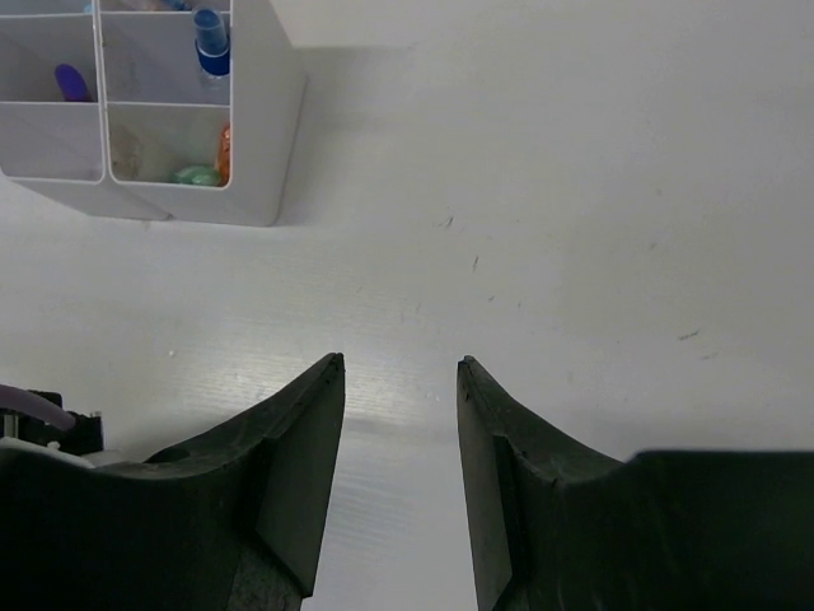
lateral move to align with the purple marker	Left 23 cm
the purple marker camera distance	33 cm
